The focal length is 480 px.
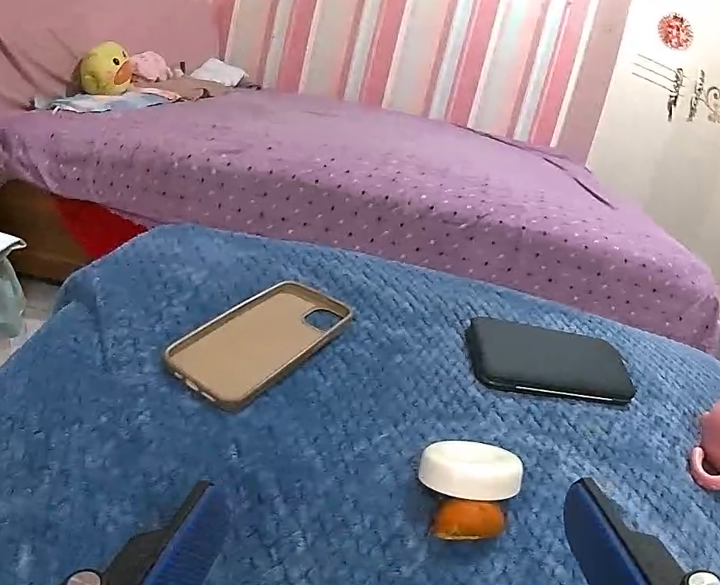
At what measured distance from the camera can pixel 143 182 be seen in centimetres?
103.9

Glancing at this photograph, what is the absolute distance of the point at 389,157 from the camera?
1.180 metres

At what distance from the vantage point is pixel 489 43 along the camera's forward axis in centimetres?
251.1

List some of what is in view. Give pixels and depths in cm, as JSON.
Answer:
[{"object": "purple bed", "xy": [354, 193], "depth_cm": 99.8}, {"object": "blue blanket-covered table", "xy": [81, 487], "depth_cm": 21.2}, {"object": "orange peel scrap", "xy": [465, 520], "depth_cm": 22.5}, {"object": "tan phone case", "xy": [257, 351], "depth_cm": 33.9}, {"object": "white round lid", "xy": [472, 470], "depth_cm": 23.8}, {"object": "black phone", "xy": [548, 372], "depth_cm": 37.0}]

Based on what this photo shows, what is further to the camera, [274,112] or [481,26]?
[481,26]

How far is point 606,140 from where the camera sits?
2087mm

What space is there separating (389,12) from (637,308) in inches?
92.48

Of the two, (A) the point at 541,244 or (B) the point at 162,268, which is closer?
(B) the point at 162,268

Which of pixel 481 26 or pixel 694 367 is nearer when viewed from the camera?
pixel 694 367

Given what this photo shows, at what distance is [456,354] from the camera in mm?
386

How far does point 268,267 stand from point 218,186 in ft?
2.160

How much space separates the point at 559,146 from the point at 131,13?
2.435m

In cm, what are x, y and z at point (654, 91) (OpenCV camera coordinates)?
(142.7, -106.6, 192.7)

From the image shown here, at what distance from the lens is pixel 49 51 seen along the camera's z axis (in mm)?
1316

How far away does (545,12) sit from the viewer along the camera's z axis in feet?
7.739

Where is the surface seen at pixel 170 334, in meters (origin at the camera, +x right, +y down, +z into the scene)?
(-0.140, 0.028, 0.335)

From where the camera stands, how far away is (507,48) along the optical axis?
2507 millimetres

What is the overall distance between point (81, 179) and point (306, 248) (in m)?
0.899
